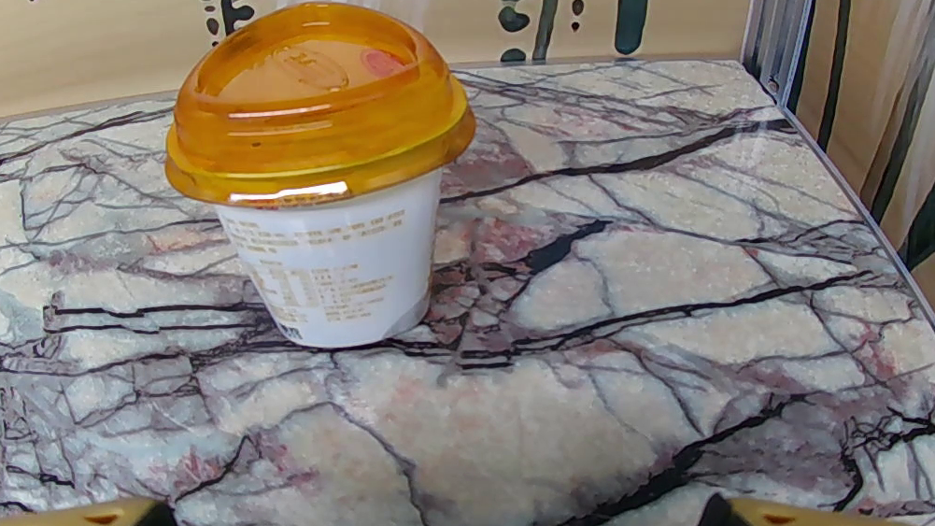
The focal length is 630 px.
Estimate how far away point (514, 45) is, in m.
0.449
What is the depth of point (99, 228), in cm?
30.3
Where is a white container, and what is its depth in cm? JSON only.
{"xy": [339, 273], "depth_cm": 20.7}
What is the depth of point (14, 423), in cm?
20.5
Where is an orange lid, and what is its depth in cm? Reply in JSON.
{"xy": [322, 100], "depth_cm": 17.2}
